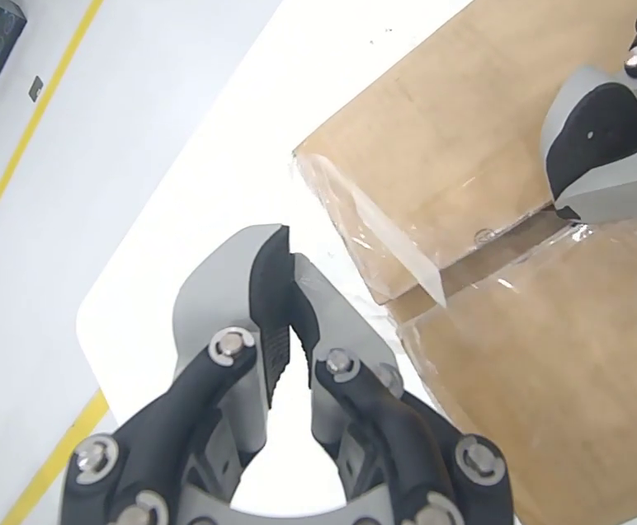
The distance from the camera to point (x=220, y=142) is 52 cm.
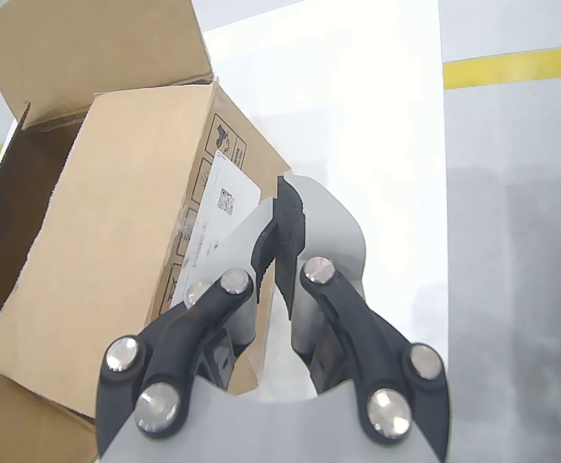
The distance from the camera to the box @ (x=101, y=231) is 21 cm.
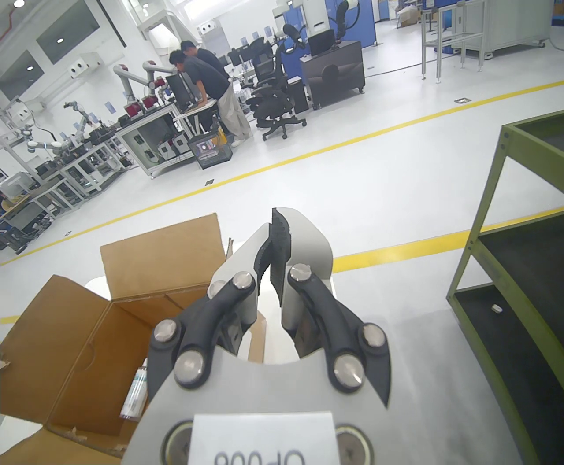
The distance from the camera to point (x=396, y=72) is 306 cm.
